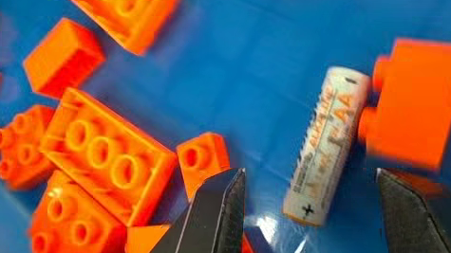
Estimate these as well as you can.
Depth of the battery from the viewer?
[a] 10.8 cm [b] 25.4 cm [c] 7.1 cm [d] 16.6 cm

a

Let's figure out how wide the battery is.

1.3 cm

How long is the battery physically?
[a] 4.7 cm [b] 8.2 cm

a

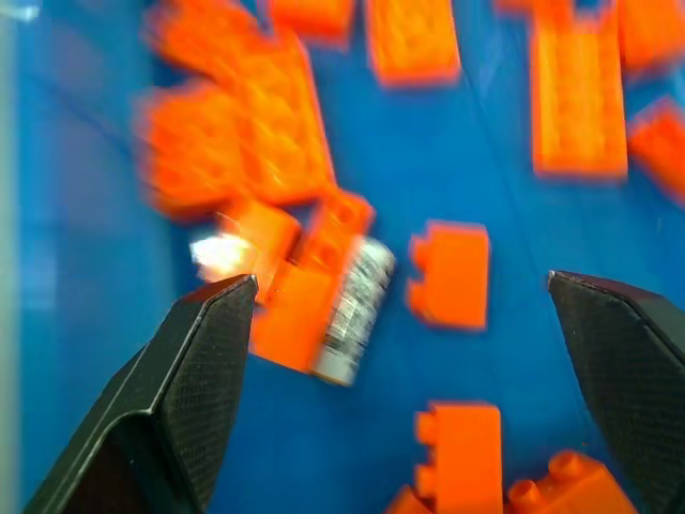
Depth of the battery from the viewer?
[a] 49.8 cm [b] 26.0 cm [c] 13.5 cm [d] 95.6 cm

c

